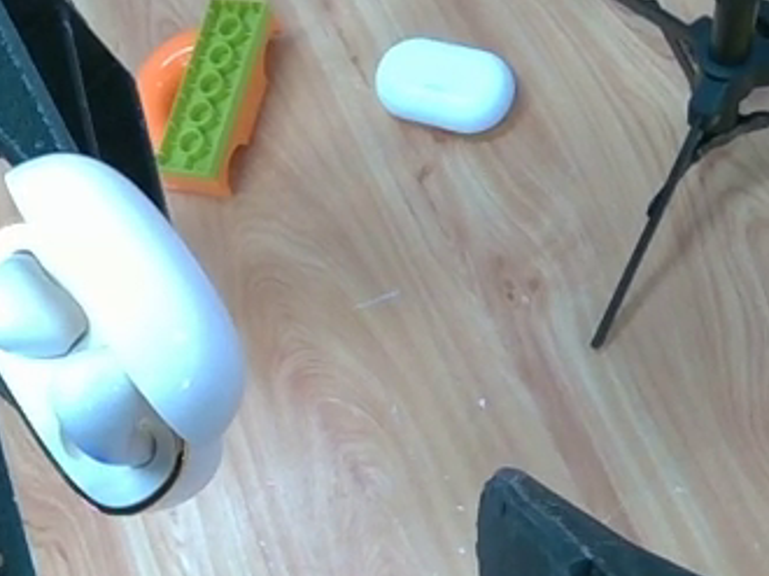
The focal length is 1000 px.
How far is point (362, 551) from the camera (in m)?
0.451
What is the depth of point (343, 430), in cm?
46.7
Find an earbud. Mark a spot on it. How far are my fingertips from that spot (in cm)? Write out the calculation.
Where the fingertips would meet: at (234, 479), depth ≈ 14.9 cm
Earbud: at (101, 411), depth ≈ 15.3 cm
Ahead = object depth − fingertip depth = 15.3 − 14.9 = 0.4 cm
Right of the fingertips ≈ -2.0 cm
Down from the fingertips ≈ -1.0 cm
Straight-line distance = √(ahead² + right² + down²) = √(0.4² + (-2.0)² + (-1.0)²) = 2.3 cm
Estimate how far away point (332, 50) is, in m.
0.519
